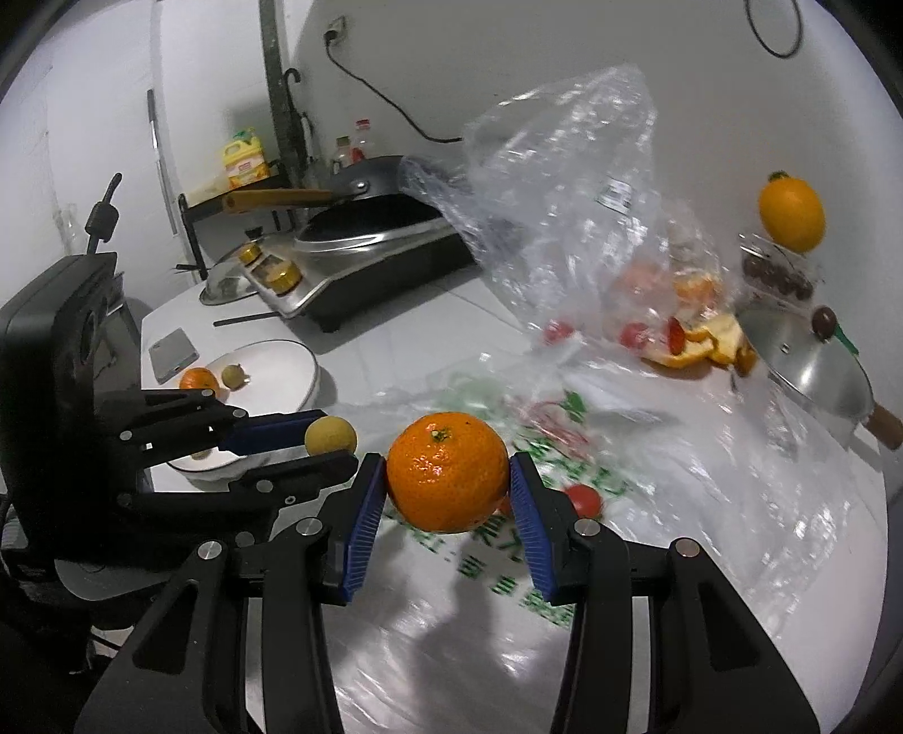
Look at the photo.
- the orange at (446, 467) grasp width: 4.1 centimeters
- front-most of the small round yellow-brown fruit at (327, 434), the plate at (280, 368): the small round yellow-brown fruit
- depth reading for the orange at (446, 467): 10.6 centimeters
